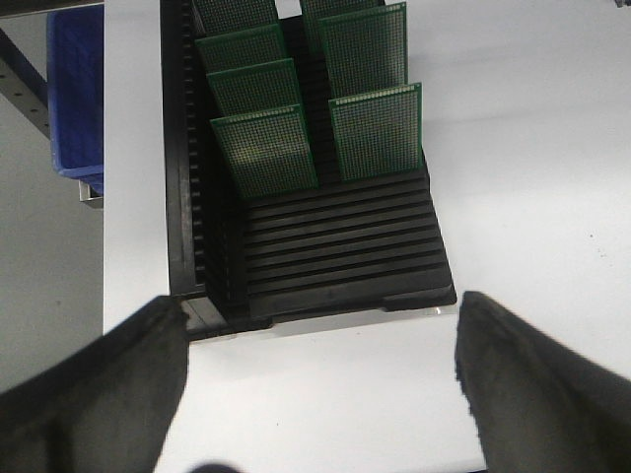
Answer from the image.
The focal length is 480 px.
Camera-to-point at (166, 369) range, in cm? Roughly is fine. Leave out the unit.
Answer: 10
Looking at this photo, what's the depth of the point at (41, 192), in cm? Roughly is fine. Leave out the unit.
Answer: 121
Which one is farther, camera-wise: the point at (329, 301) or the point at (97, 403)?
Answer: point at (329, 301)
